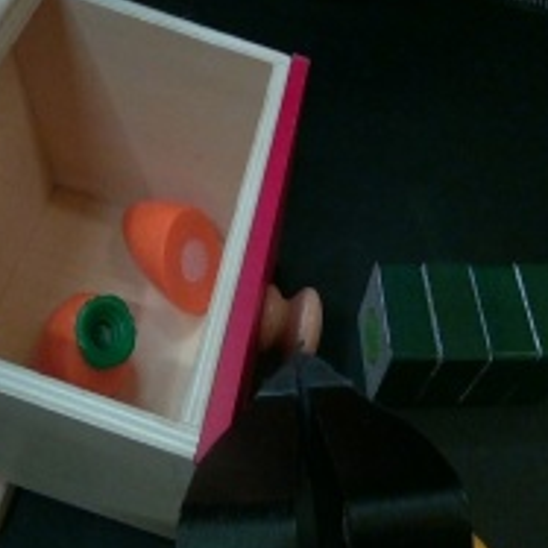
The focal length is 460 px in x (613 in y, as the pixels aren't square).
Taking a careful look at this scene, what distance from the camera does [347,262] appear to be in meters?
0.26

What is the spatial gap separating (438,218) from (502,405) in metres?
0.09

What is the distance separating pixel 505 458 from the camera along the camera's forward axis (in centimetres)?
21.1

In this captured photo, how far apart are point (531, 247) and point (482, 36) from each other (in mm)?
154

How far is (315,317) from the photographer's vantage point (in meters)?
0.17

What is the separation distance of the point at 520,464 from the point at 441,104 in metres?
0.19

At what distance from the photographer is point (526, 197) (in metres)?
0.28

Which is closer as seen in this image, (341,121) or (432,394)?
(432,394)

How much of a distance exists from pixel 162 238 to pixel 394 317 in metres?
0.10

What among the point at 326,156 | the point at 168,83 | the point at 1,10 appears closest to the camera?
the point at 1,10

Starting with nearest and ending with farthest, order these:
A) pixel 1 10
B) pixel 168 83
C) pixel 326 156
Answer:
pixel 1 10 → pixel 168 83 → pixel 326 156

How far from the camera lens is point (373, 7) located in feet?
1.19

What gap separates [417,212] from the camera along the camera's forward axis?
0.898 ft

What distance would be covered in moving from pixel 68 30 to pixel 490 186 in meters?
0.24

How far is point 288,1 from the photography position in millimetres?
357

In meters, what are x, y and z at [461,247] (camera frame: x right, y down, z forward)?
(0.109, -0.011, 0.265)

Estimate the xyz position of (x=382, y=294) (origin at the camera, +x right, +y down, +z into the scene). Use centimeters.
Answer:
(4.8, 0.7, 20.0)

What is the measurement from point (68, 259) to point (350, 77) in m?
0.20

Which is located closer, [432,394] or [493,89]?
[432,394]

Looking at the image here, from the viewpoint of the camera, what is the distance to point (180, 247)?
0.682ft

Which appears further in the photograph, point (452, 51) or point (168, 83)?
point (452, 51)

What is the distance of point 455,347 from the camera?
0.19 metres

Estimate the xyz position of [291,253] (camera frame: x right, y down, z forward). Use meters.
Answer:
(0.010, -0.008, 0.255)
